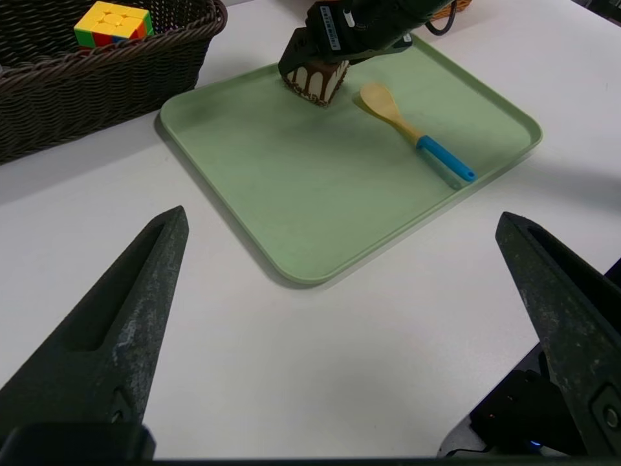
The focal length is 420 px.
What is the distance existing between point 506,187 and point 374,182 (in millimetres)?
146

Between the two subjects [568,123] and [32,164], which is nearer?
[32,164]

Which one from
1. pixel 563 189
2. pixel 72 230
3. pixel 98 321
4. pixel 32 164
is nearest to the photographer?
pixel 98 321

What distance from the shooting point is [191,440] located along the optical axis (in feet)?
0.892

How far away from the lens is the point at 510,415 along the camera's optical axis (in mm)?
403

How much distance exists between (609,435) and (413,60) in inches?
22.29

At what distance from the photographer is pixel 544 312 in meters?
0.100

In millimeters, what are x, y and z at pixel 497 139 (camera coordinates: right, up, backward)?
(220, 110, -488)

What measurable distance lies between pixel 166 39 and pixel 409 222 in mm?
270

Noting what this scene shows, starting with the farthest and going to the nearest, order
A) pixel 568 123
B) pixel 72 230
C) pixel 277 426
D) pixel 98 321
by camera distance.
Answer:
1. pixel 568 123
2. pixel 72 230
3. pixel 277 426
4. pixel 98 321

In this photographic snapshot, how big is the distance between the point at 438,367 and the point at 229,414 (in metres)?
0.160

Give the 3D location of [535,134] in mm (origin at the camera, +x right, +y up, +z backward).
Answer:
(270, 118, -496)

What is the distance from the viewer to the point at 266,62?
1.731 ft

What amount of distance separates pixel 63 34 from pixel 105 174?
20.4 centimetres

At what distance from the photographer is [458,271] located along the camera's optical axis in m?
0.376

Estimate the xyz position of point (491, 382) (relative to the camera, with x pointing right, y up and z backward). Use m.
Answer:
(0.139, -0.116, -0.318)

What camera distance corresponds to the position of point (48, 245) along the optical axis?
342 mm

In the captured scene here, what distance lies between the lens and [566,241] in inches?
16.22

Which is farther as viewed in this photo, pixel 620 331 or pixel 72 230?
pixel 72 230

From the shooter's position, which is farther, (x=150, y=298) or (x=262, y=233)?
(x=262, y=233)

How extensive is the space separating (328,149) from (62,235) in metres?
0.263

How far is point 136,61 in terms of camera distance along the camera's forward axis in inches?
14.39

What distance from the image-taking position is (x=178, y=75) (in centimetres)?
42.5
